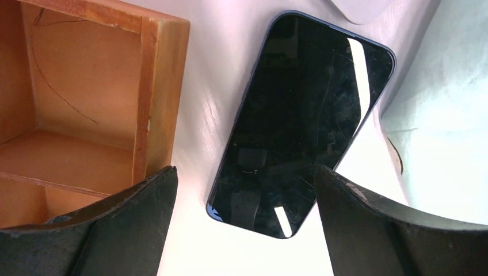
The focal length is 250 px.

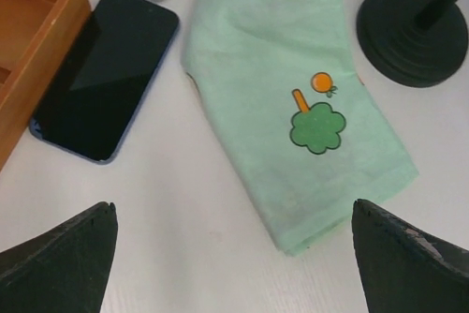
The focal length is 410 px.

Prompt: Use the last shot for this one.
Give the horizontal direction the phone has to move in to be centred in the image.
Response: right

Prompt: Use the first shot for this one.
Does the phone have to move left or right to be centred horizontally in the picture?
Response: left

